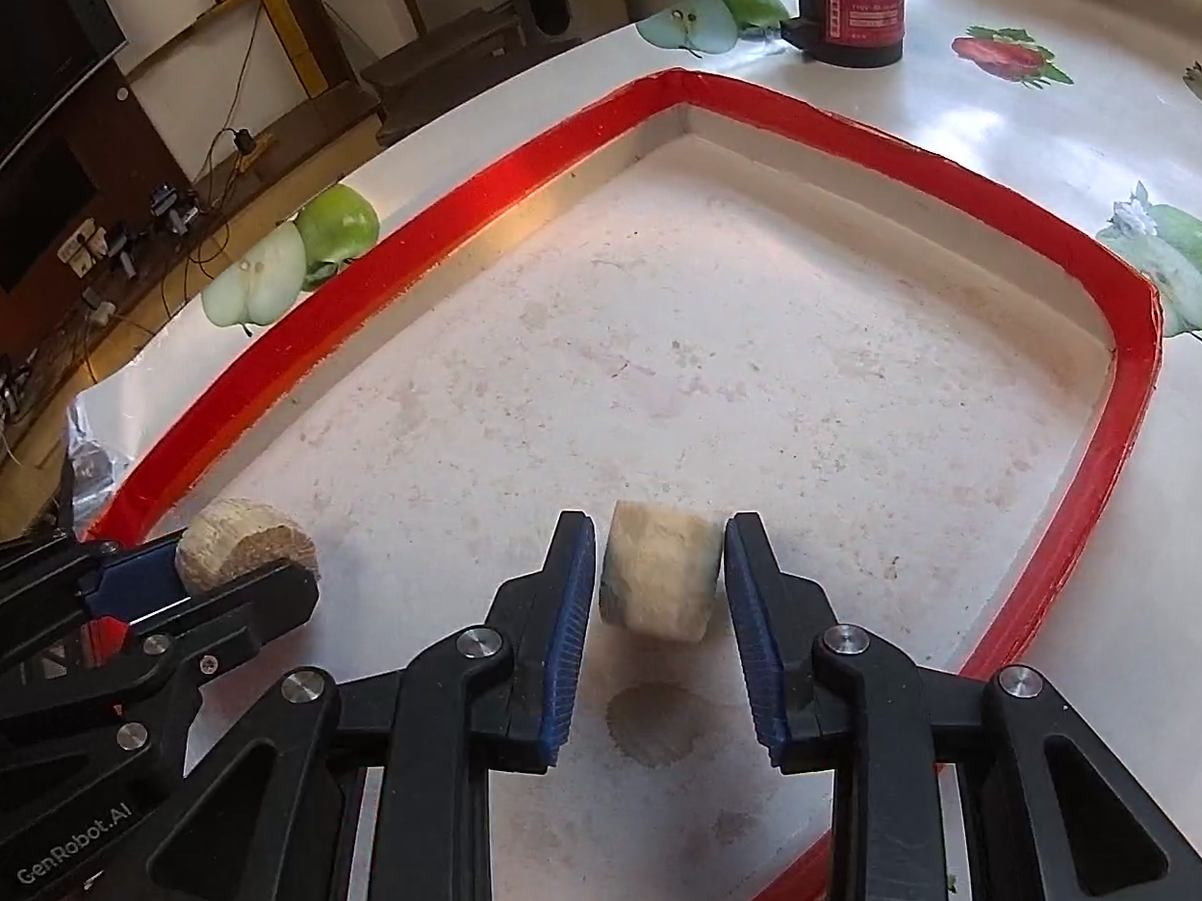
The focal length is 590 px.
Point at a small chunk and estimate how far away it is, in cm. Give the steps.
Location: (660, 554)
Edges: (604, 562), (715, 581)
Apparent size = √((715 − 604)² + (581 − 562)²) = 113 px
Real size ≈ 2.2 cm
Distance = focal length × real size / apparent size = 590 × 2.2 / 113 = 11.5 cm
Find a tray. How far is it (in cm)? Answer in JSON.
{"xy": [713, 294], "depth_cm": 18.0}
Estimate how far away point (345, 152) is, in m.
1.399
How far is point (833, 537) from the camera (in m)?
0.130
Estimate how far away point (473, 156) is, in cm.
24.3
